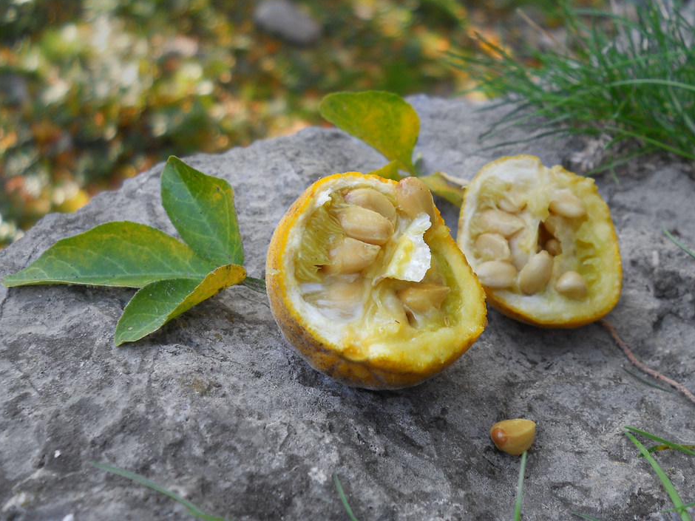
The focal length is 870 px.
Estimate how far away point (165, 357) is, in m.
0.15
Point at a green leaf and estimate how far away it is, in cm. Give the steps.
Pixel: (114, 259)
Opposite edges: (2, 280), (215, 265)
Apparent span = √((215 - 2)² + (280 - 265)²) = 214 px
True span ≈ 3.8 cm
Distance from the camera = focal length · true span / apparent span = 870 · 3.8 / 214 = 15.4 cm
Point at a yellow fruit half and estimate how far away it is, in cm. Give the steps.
Pixel: (373, 282)
Opposite edges: (298, 199), (446, 366)
Apparent span = √((446 - 298)² + (366 - 199)²) = 223 px
True span ≈ 3.8 cm
Distance from the camera = focal length · true span / apparent span = 870 · 3.8 / 223 = 14.8 cm
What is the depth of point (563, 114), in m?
0.23
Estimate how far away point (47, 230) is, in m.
0.18
